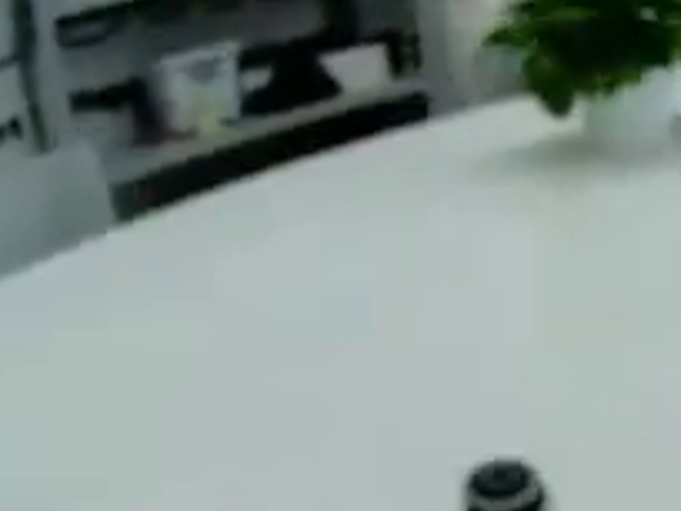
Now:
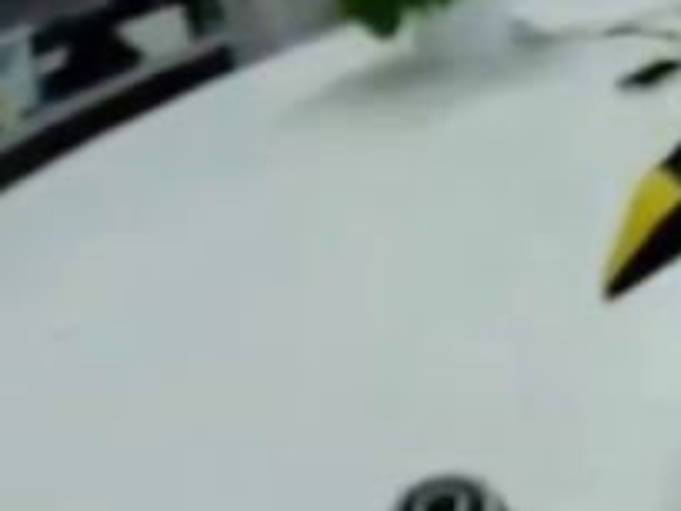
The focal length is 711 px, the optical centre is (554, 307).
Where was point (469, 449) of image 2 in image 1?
[536, 445]
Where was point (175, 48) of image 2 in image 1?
[373, 86]
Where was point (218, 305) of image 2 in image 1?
[379, 323]
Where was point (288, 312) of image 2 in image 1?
[432, 336]
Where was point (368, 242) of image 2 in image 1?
[507, 293]
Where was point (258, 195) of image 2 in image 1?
[427, 240]
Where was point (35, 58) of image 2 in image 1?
[239, 73]
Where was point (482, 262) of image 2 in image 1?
[589, 321]
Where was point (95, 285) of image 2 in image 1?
[280, 290]
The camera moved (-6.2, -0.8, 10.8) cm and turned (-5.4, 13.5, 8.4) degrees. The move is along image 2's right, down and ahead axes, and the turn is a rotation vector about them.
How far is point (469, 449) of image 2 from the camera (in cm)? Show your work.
Same point in image 1: (536, 445)
Lens distortion: small
Without the rotation = (536, 445) rotated by (5.4, -13.5, -8.4) degrees = (382, 393)
Disparity in x = 382 − 469 = -87 px
Pixels from centre = 382 − 554 = -172 px
Depth = (focal length × move right − pixels from centre × move ahead) / disparity = (711 × (-6.2) − (-172) × 10.8) / (-87) = (-4408.2 − (-1857.6)) / (-87) = -2550.6 / (-87) = 29.3 cm
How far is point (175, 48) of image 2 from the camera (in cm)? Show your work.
Same point in image 1: (373, 86)
Lens distortion: too large to triangulate
Estimated depth ≈ 225.0 cm
